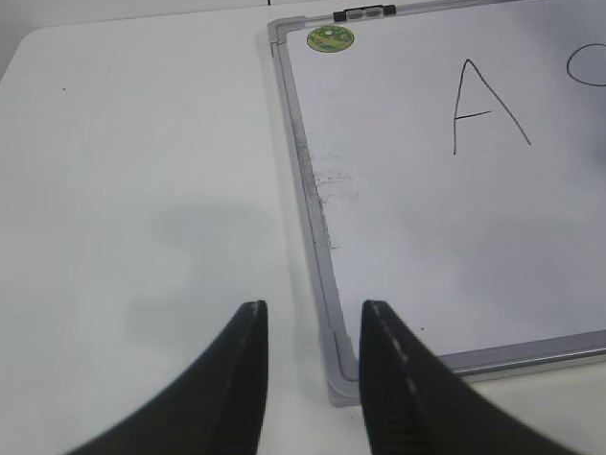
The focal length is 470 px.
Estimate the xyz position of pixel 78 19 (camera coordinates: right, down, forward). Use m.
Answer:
(-0.292, -0.270, 0.610)

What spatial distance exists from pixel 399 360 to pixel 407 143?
0.37 metres

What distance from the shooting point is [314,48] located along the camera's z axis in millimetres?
534

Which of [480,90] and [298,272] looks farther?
[480,90]

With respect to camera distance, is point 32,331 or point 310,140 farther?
point 310,140

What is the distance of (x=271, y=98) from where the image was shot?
0.49 m

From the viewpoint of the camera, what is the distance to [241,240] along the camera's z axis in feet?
1.27

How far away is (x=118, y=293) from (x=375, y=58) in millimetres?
356

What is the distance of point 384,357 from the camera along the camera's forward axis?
0.298 feet

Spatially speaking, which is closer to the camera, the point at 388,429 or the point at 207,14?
the point at 388,429

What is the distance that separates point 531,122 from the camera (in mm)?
439

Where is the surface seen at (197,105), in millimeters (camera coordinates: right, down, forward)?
(-111, -129, 493)

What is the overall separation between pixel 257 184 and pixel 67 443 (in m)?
0.23

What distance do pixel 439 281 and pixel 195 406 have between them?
297mm

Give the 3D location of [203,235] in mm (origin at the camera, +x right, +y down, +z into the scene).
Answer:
(-82, 7, 392)

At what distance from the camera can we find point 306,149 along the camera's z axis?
1.442ft

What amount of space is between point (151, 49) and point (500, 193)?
425mm

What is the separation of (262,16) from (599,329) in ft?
1.62

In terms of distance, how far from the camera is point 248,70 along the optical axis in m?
0.52

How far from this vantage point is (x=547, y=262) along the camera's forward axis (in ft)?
1.15

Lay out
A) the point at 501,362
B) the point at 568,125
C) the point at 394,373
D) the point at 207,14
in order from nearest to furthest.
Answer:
the point at 394,373 → the point at 501,362 → the point at 568,125 → the point at 207,14

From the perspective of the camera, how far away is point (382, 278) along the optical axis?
13.86 inches

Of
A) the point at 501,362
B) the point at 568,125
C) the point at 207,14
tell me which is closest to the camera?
the point at 501,362
